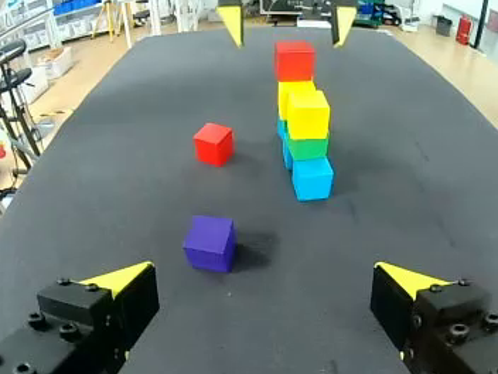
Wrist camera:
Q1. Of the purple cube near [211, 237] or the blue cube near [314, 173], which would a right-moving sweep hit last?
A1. the blue cube

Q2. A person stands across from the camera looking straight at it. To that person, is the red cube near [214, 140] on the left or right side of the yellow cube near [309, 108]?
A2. right

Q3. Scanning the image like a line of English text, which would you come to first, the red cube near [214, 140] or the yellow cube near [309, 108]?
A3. the red cube

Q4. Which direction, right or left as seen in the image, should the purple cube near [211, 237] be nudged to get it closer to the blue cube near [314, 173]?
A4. right

